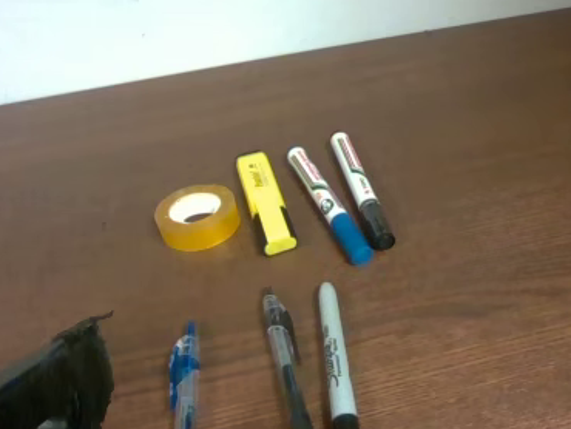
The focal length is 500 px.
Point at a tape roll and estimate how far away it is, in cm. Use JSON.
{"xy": [198, 219], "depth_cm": 36.3}
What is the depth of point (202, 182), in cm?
41.4
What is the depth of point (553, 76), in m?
0.520
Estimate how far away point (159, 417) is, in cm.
25.3
